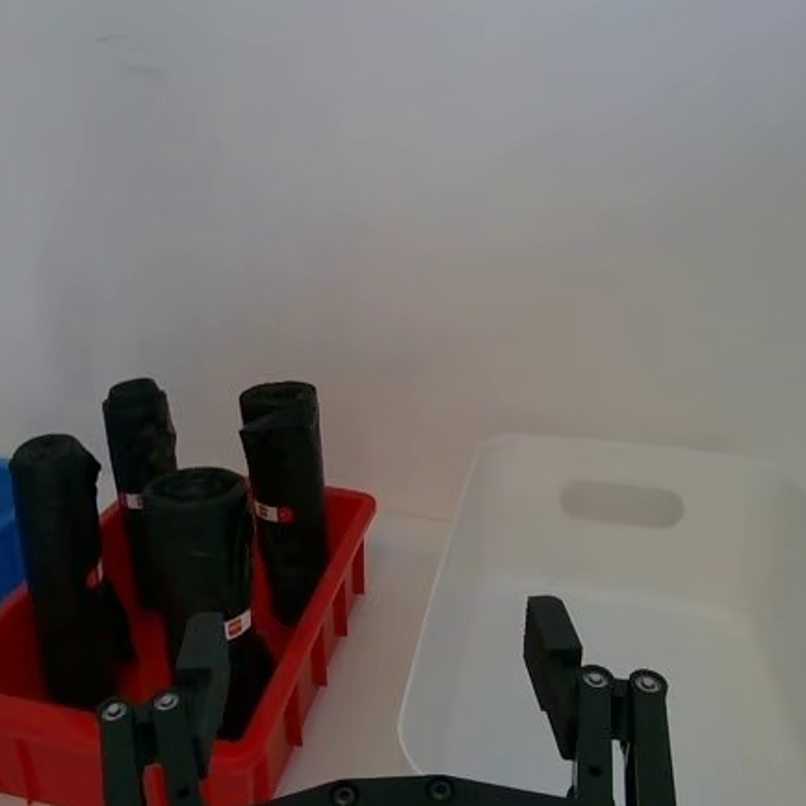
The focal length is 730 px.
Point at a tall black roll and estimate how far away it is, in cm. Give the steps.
Position in the image: (195, 506)
Edge pixels: (164, 610), (250, 597)
Apparent size = √((250 - 164)² + (610 - 597)²) = 87 px
True size ≈ 4.0 cm
Distance from the camera = focal length · true size / apparent size = 730 · 4.0 / 87 = 33.6 cm
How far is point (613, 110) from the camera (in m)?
0.463
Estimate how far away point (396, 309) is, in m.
0.556
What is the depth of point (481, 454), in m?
0.475
